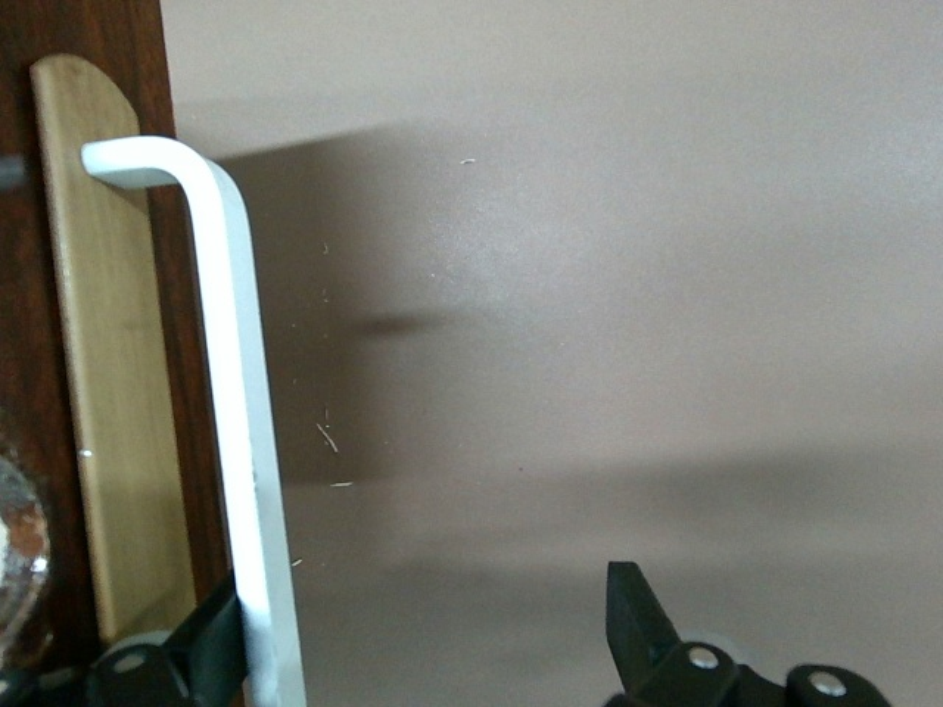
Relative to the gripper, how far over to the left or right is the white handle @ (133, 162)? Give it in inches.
left 2.7
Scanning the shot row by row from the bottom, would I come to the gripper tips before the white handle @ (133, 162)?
yes
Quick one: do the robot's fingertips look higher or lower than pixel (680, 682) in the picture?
higher
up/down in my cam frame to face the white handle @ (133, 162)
up
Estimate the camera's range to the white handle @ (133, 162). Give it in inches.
5.1
